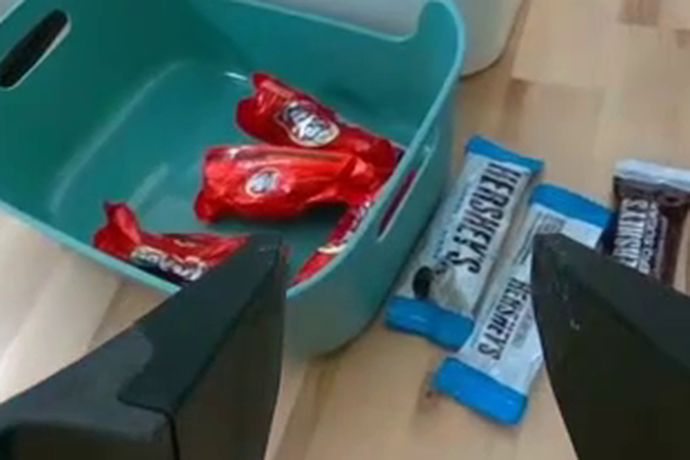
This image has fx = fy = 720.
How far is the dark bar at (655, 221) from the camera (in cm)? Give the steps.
True span ~ 2.7 cm
Opposite edges: (612, 213), (684, 227)
Apparent span = sqrt((684 - 612)**2 + (227 - 213)**2) = 73 px
Distance = focal length * true span / apparent span = 720 * 2.7 / 73 = 26.6 cm
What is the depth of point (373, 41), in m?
0.306
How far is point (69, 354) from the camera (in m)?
0.300
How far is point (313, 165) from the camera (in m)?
0.294
